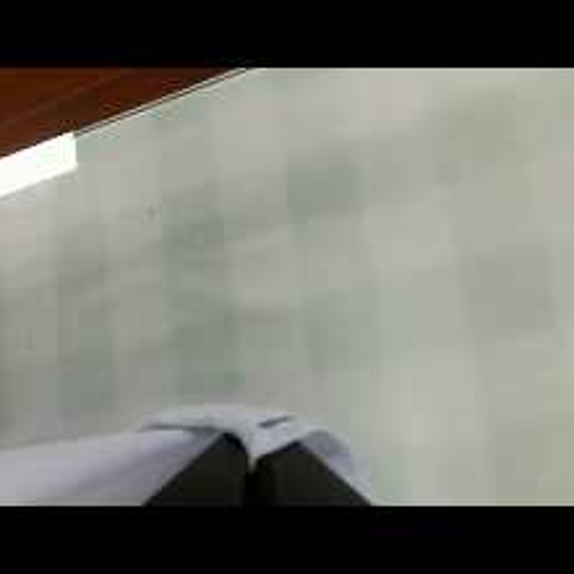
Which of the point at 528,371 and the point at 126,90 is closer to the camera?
the point at 528,371

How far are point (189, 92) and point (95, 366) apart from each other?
173 mm

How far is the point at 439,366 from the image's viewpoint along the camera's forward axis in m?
0.289

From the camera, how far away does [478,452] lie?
0.276 meters

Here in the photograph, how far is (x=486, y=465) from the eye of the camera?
0.274m

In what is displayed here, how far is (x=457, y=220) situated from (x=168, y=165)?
16.9cm

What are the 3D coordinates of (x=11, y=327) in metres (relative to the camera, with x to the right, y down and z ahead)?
(-0.174, 0.025, 0.368)

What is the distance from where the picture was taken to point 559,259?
284 millimetres

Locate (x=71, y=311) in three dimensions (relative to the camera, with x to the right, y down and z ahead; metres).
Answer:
(-0.131, 0.015, 0.357)

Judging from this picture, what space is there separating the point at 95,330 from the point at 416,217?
193mm

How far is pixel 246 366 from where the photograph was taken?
1.042 feet

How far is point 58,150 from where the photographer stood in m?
0.385

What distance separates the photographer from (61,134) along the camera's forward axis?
38.6cm

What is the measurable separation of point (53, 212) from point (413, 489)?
0.886ft

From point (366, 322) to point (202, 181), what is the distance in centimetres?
12.7

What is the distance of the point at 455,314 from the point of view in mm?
292

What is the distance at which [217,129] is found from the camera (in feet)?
1.152

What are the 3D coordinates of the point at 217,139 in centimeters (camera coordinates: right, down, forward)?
(-4.0, -8.5, 35.0)

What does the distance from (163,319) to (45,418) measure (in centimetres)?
9.6
